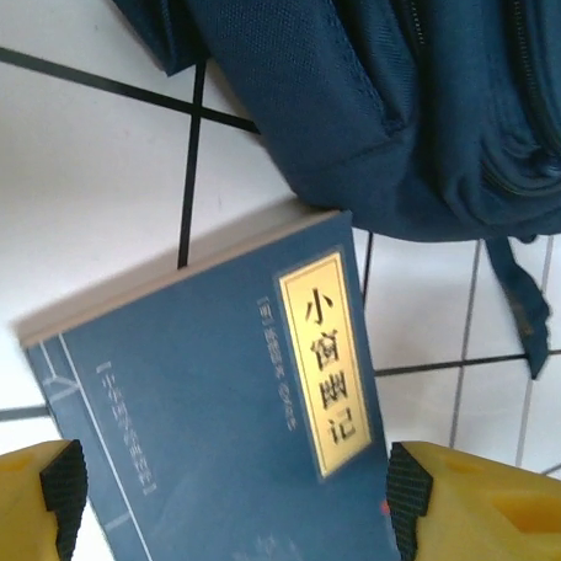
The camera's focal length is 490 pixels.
<question>Horizontally in the photo, is the path from the book near [231, 409] to the backpack near [428, 100] to the right or to the left?</question>
<answer>Right</answer>
<question>Looking at this image, if the gripper moves 100 mm forward, will the fingertips stop short of the book near [231, 409]?</question>
<answer>No</answer>
<question>For the backpack near [428, 100] to reach the book near [231, 409], which vertical direction in the image does it need to move?</question>
<answer>Down</answer>
